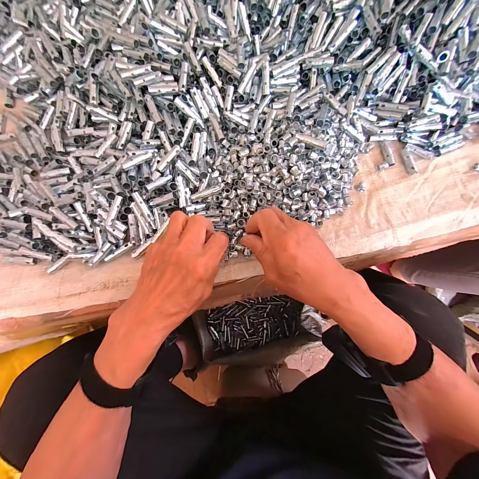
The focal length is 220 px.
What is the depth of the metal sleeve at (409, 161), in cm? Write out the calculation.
Opposite edges: (403, 147), (413, 174)
Actual size ≈ 4.4 cm
Size in the image = √((413 − 403)² + (174 − 147)²) = 29 px
Depth = focal length × actual size / size in the image = 220 × 4.4 / 29 = 33.4 cm
